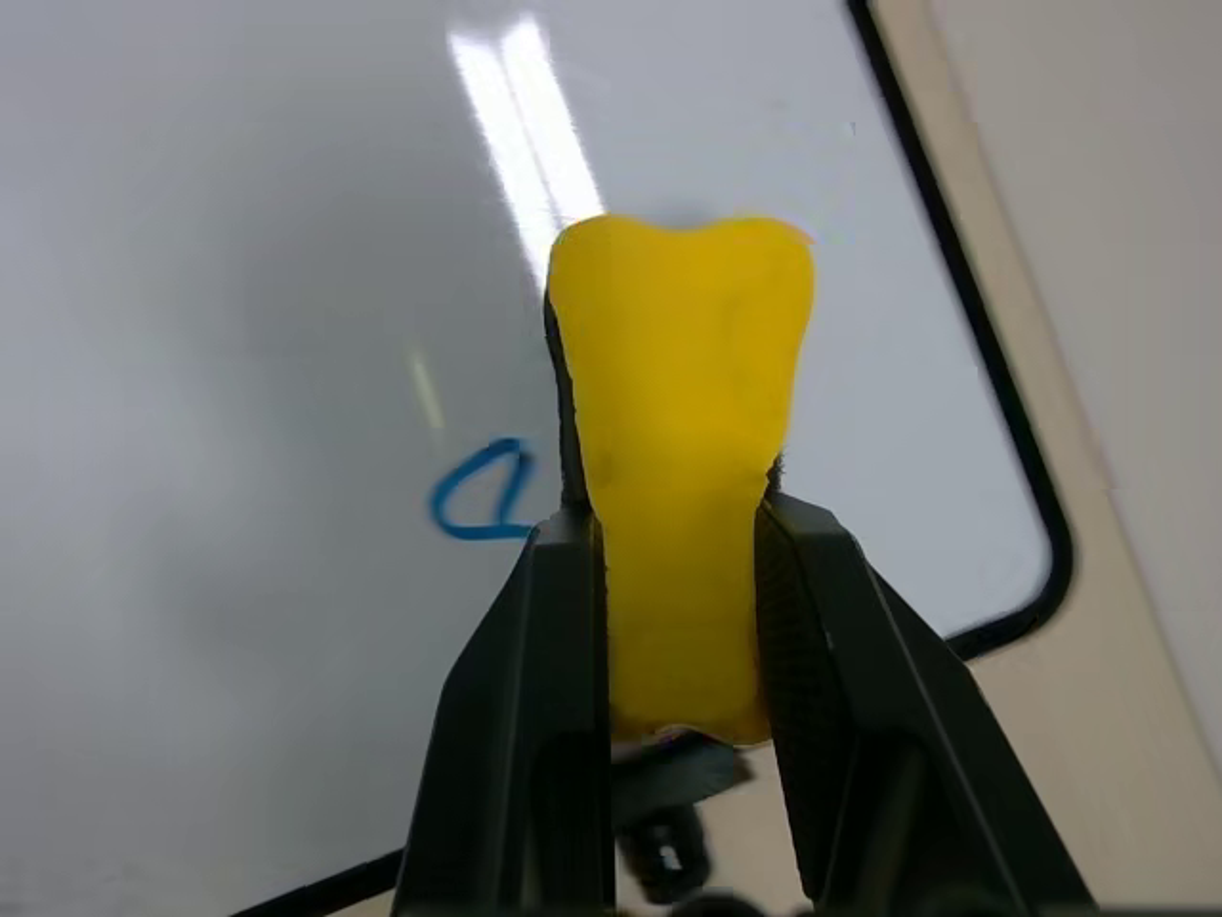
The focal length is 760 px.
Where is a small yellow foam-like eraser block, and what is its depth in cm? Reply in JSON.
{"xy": [673, 516], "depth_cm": 9.1}
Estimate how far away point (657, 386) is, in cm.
9.3
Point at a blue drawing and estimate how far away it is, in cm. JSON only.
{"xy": [480, 490], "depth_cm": 12.4}
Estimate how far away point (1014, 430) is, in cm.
13.7
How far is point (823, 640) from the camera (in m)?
0.068
